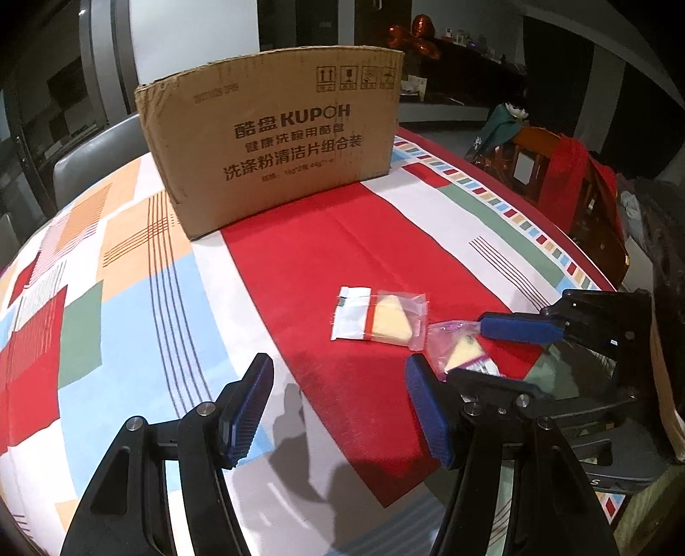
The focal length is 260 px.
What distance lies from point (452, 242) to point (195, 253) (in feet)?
0.754

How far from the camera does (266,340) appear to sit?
0.527 ft

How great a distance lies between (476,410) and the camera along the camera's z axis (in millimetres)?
71

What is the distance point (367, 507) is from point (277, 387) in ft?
0.280

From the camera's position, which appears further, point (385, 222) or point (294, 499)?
point (385, 222)

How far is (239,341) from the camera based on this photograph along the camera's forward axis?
0.159m

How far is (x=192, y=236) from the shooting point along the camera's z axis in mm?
212

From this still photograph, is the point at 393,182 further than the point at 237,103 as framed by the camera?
Yes

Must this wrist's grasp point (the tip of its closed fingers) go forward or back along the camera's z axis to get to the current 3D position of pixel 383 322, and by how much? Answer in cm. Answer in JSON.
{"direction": "forward", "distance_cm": 3.1}

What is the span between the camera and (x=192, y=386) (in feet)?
0.455

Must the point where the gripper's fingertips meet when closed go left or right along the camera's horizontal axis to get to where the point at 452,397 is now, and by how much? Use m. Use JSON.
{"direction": "right", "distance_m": 0.040}

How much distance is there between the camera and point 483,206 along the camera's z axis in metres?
0.256

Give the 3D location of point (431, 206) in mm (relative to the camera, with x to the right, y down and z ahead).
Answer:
(95, -87, 250)

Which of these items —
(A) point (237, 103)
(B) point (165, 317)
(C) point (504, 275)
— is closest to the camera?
(A) point (237, 103)

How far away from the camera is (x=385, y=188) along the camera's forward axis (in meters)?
0.267

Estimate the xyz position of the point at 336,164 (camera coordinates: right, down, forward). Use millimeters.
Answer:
(-3, -125, 238)

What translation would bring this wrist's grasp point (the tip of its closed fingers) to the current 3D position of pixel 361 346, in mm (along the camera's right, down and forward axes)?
(14, -1, 28)

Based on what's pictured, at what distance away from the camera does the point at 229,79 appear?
0.417 ft

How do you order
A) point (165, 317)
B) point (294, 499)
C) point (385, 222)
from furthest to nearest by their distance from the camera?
point (385, 222)
point (165, 317)
point (294, 499)

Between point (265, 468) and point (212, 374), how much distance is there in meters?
0.066

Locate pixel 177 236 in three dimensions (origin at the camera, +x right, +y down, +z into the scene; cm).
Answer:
(-16.2, -5.4, 22.4)

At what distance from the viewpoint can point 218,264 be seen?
200mm

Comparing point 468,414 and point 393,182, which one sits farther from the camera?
point 393,182

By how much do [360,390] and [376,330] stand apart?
0.125ft

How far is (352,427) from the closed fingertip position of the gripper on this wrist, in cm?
4.0

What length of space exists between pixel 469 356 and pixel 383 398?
0.190ft

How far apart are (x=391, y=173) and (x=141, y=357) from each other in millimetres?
314
